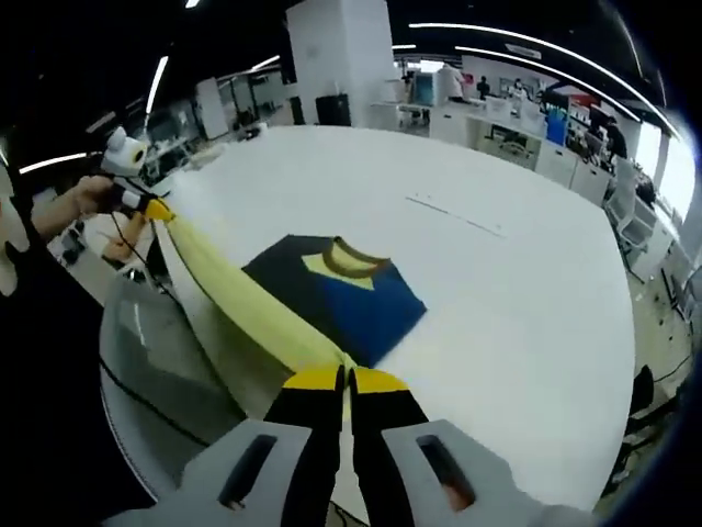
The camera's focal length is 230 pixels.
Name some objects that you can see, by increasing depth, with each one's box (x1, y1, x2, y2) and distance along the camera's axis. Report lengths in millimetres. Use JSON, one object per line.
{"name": "white office chair", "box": [486, 97, 512, 122], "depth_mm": 1454}
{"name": "white cabinet", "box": [430, 109, 468, 147], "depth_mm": 1866}
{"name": "white cabinet", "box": [369, 104, 400, 131], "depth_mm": 2764}

